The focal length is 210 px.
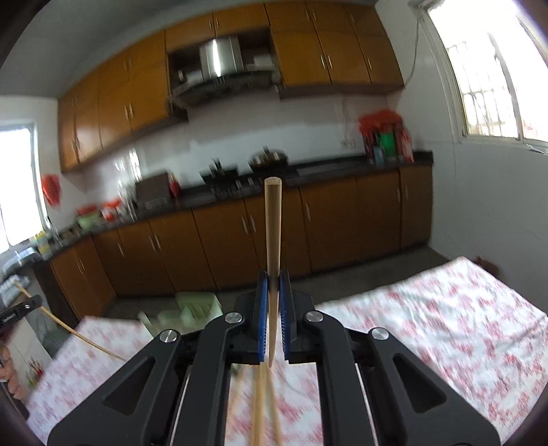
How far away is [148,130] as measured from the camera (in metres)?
1.503

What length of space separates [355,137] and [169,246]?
6.075 feet

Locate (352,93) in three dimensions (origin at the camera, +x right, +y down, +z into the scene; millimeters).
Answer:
(731, -1201, 1605)

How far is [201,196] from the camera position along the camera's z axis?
60.57 inches

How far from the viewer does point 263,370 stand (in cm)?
29.3

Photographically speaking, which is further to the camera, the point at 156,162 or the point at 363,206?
the point at 156,162

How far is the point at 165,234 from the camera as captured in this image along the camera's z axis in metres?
1.396

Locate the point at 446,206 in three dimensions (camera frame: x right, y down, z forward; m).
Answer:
(1.341, -0.127, 1.233)

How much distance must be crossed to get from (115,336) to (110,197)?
2111mm

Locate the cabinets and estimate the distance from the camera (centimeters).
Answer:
[259,233], 142.4 centimeters

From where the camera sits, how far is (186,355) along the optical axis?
6.4 centimetres

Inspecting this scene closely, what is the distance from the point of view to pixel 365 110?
1694 millimetres

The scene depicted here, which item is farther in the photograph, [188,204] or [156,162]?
[156,162]

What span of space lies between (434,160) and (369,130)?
63.5cm

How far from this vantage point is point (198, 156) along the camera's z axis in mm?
1777

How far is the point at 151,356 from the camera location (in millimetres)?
54

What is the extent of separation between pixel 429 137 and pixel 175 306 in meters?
2.449

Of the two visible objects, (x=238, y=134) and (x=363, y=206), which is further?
(x=238, y=134)
